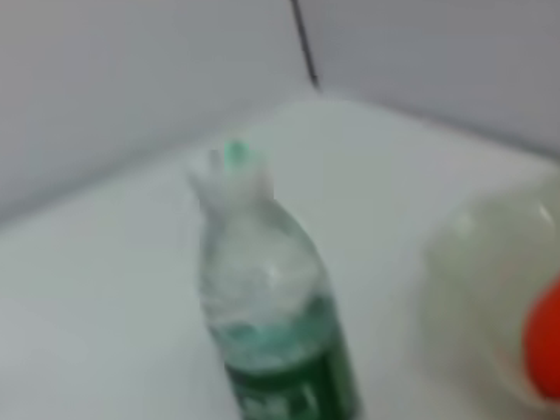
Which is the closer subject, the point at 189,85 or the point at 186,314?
the point at 186,314

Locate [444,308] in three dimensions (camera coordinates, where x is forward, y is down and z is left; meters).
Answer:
(0.498, 0.052, -0.087)

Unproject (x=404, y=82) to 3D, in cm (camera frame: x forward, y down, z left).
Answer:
(80.6, -10.7, -10.4)

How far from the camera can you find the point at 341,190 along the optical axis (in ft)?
2.391

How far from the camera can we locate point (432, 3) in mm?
727

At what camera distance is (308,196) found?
0.735 m

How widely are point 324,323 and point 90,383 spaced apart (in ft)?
0.738

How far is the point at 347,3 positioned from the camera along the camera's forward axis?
0.829 meters

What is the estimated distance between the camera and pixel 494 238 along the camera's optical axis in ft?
1.757

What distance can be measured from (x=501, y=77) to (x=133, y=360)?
1.094ft

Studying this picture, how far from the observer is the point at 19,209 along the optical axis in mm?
857

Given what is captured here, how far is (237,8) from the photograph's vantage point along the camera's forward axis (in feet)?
2.886

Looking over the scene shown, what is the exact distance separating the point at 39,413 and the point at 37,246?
24.5cm

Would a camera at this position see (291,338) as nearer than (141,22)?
Yes

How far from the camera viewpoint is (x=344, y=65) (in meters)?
0.879

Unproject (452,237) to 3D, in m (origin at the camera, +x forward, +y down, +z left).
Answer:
(0.527, 0.015, -0.096)

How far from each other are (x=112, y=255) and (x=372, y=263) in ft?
0.729

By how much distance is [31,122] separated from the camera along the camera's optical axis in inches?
32.86

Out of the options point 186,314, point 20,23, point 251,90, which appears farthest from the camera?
point 251,90

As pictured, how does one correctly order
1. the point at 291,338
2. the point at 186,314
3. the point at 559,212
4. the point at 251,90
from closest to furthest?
1. the point at 291,338
2. the point at 559,212
3. the point at 186,314
4. the point at 251,90

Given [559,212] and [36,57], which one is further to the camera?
[36,57]

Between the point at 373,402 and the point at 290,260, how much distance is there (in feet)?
0.438

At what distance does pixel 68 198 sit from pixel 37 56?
130 millimetres
